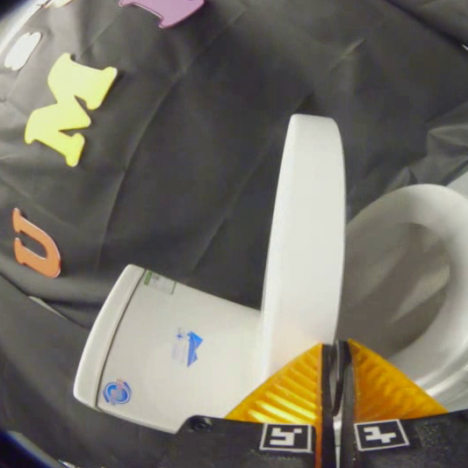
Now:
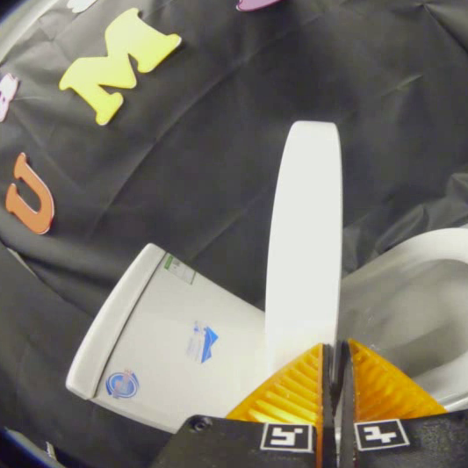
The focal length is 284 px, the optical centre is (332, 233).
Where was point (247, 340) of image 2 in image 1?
[236, 340]
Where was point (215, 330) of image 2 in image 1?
[200, 334]
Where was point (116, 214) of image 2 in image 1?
[113, 243]
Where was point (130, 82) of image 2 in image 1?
[85, 120]
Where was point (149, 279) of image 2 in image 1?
[131, 296]
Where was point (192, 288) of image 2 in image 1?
[174, 298]
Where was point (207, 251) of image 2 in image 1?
[205, 259]
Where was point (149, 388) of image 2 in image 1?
[141, 393]
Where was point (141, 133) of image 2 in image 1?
[110, 165]
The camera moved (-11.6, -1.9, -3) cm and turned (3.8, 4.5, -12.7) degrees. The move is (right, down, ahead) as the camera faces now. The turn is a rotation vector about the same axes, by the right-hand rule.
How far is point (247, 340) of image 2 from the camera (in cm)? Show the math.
Same point in image 1: (236, 340)
Lens distortion: too large to triangulate
Depth by eye ~ 49.1 cm
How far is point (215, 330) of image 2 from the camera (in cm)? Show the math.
Same point in image 1: (200, 334)
Lens distortion: too large to triangulate
Depth by eye ~ 45.3 cm
